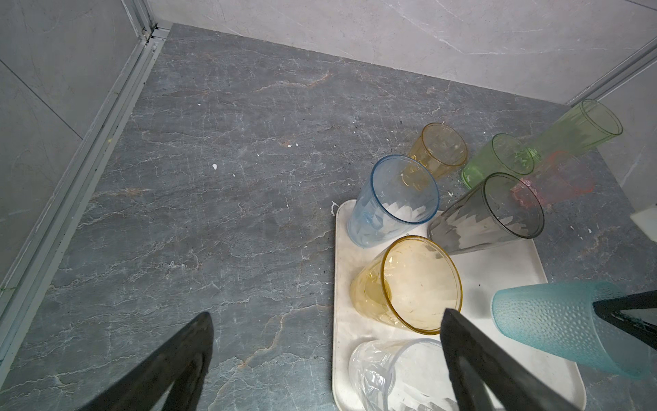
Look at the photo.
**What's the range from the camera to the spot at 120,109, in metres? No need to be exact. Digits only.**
0.42

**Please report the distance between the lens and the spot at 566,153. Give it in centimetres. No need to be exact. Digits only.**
44

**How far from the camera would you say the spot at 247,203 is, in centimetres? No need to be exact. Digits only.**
36

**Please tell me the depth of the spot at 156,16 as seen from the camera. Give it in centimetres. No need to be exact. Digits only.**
51

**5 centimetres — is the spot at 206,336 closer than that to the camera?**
No.

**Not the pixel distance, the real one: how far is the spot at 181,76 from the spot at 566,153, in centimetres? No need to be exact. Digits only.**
75

